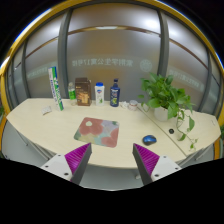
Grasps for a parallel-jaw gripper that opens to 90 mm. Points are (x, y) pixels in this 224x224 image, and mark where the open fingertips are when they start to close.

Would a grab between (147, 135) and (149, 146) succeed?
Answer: Yes

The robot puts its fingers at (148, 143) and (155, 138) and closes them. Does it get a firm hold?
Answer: No

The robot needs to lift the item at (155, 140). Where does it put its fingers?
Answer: [[144, 135], [148, 146]]

